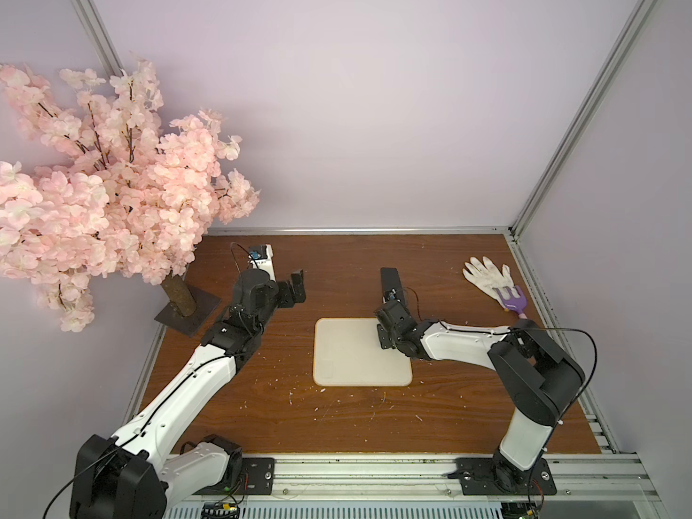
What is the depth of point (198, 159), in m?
0.63
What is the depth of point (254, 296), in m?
0.59
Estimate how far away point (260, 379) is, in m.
0.90
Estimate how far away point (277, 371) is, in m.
0.92
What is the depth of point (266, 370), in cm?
91.4
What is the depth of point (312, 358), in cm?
92.8
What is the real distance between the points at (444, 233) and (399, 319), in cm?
59.9
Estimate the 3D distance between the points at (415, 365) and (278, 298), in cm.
43.9
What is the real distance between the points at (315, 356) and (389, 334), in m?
0.22
